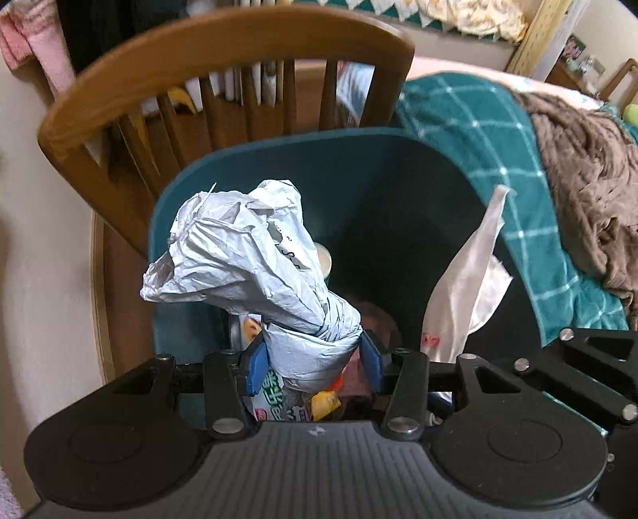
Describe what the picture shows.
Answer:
A black gripper with blue finger pads holds a crumpled white plastic bundle over a dark teal bin containing trash, with a wooden chair and a bed with a teal checked cover behind it.
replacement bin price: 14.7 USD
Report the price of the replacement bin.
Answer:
14.7 USD
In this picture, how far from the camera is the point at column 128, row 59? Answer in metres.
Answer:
0.199 metres
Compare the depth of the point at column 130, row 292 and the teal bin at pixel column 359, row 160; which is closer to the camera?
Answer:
the teal bin at pixel column 359, row 160
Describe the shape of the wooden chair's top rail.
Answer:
Curved, like an arch
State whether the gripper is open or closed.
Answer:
The gripper is partly open, with its fingers around a crumpled white plastic bundle.
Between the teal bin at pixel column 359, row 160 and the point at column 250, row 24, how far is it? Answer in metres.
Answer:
0.203 metres
